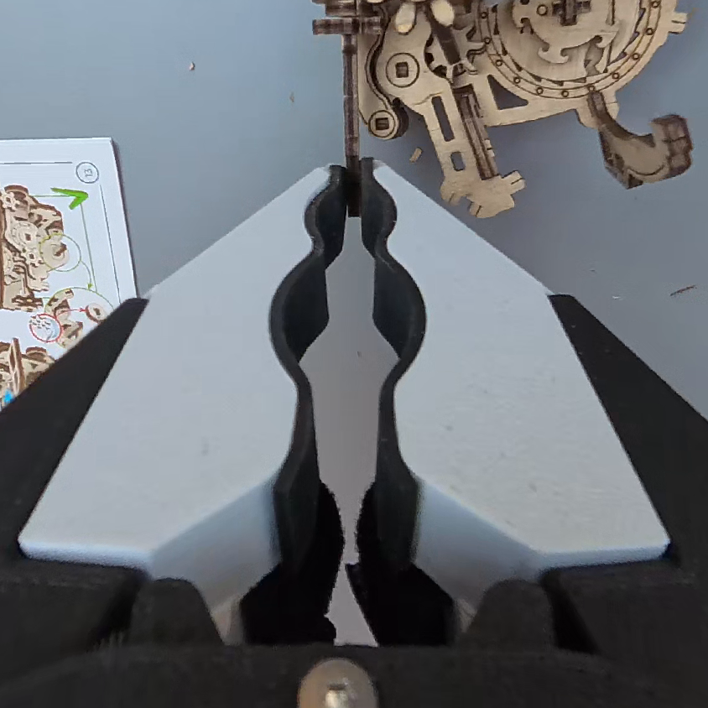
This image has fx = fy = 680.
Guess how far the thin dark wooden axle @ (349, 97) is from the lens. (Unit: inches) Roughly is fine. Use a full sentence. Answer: In this image, the depth of the thin dark wooden axle @ (349, 97) is roughly 5 inches.
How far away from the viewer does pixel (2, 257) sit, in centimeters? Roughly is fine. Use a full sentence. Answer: The depth of pixel (2, 257) is 20 centimeters.
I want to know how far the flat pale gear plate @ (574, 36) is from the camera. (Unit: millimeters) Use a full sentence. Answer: The camera sees the flat pale gear plate @ (574, 36) at a depth of 134 millimeters.
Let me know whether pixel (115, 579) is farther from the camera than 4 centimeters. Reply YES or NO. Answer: YES
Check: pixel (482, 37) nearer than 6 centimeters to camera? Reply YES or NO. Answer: NO
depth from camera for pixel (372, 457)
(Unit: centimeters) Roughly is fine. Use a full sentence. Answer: The depth of pixel (372, 457) is 24 centimeters.
